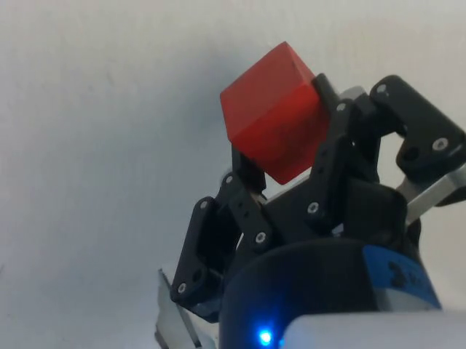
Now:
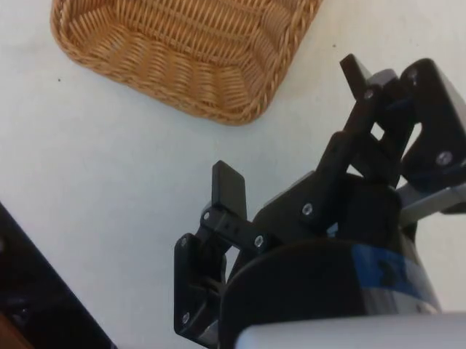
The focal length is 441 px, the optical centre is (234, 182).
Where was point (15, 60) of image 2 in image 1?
out of view
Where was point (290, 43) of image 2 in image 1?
out of view
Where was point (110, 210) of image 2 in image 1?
out of view
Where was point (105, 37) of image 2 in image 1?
out of view
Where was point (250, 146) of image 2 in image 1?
out of view
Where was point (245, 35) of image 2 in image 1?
out of view
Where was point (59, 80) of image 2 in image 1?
out of view
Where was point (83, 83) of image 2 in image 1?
out of view
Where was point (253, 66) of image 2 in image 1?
out of view
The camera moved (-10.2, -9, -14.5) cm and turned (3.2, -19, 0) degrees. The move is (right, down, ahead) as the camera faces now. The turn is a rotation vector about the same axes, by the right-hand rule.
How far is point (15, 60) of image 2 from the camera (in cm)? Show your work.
In image 1: out of view, so can't triangulate
Depth ≈ 45.4 cm
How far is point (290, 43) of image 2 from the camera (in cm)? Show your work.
In image 1: out of view, so can't triangulate
Depth ≈ 35.0 cm
